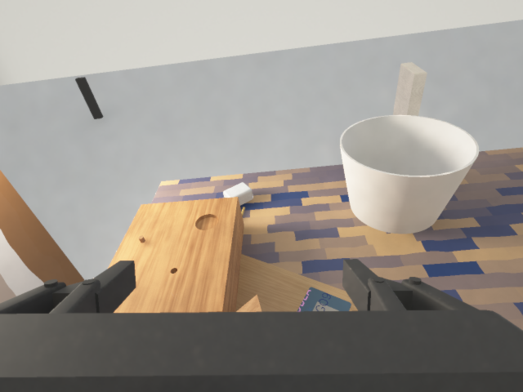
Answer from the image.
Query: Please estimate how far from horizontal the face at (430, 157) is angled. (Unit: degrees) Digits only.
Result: 79
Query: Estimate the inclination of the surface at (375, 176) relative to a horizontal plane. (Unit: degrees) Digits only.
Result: 80
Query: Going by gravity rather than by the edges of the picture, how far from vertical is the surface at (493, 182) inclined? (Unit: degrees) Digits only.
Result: 90
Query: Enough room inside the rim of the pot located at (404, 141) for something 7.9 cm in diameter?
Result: yes
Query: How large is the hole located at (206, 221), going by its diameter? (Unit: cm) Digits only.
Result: 3.3
